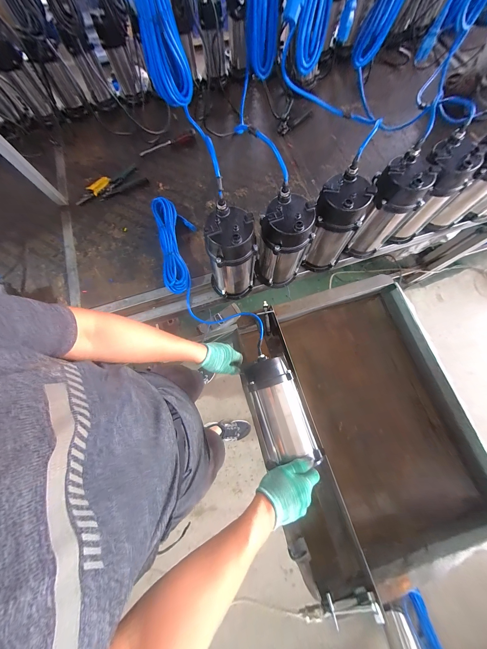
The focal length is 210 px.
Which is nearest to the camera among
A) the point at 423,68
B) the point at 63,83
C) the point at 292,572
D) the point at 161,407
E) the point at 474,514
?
the point at 161,407

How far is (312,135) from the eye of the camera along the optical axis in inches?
37.84

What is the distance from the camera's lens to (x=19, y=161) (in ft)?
2.005

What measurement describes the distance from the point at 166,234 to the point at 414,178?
0.699 metres

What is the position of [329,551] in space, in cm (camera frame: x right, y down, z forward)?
(22.1, 58.0, 53.0)

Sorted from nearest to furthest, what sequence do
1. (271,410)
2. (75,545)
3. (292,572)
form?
(75,545), (271,410), (292,572)

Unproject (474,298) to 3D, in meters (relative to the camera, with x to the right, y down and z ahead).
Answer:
(1.582, -0.177, 1.419)

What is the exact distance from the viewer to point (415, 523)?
0.587 meters

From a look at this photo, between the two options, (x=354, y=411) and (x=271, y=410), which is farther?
(x=354, y=411)

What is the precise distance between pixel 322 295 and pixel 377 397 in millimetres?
417

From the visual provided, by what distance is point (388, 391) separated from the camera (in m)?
0.722

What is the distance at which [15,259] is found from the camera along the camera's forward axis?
28.77 inches

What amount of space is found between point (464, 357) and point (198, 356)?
170.5 centimetres

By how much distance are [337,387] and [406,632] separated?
4.025 ft

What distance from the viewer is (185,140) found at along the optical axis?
2.755 ft

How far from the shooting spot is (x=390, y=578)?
493mm

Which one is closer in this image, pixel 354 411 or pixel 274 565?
pixel 354 411

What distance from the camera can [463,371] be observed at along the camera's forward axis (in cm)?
130.4

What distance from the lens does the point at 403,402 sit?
27.19 inches

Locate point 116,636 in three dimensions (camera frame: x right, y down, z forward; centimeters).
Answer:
(-15.3, 37.5, 24.9)

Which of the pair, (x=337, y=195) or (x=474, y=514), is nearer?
(x=337, y=195)

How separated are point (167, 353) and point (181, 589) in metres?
0.361

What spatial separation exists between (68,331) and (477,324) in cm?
207.1
